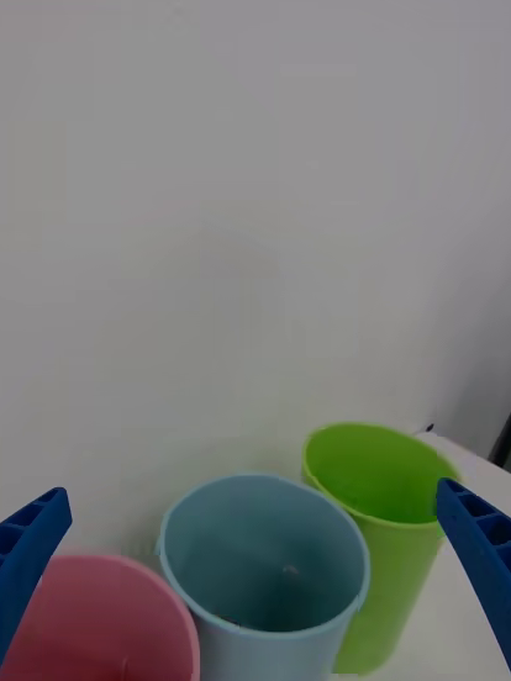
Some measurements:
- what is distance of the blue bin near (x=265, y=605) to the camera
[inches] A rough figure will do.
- Depth: 19 in.
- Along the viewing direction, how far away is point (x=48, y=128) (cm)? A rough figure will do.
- The camera is 34 cm from point (x=48, y=128).
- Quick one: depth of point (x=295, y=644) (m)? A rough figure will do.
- Roughly 0.31 m.
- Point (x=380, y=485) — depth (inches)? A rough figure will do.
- Somewhere near 23 in.
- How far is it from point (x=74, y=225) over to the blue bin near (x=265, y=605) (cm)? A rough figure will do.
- ~41 cm
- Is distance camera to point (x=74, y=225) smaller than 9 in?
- No.
